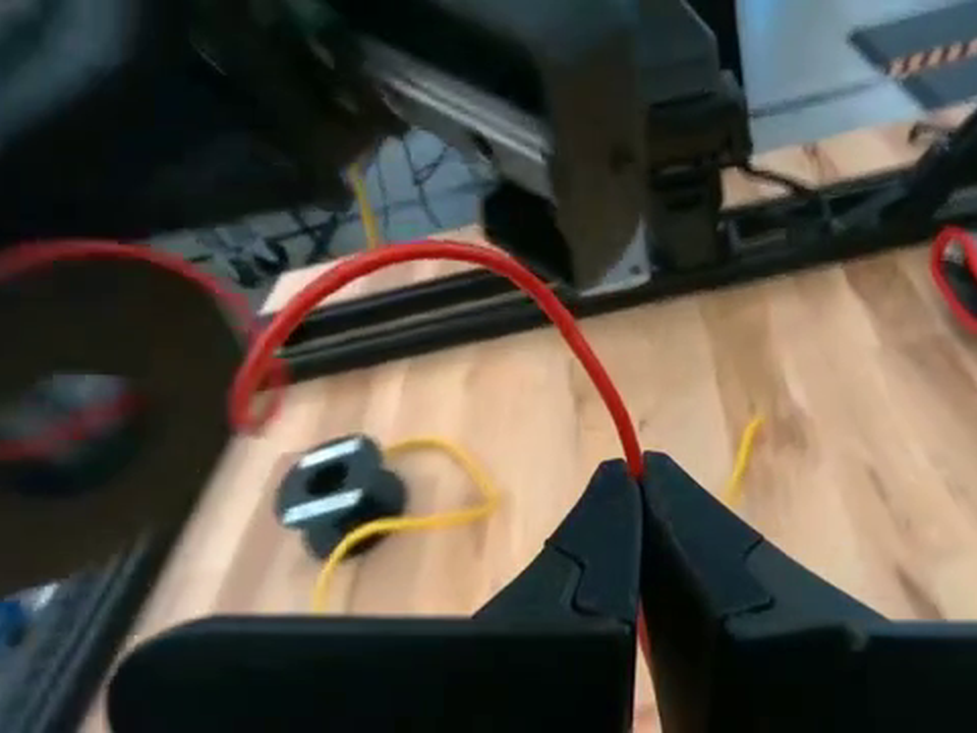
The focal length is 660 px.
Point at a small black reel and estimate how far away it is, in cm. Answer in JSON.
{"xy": [340, 491], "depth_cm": 36.6}
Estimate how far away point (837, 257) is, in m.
0.442
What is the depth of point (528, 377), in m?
0.445
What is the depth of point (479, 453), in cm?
40.8
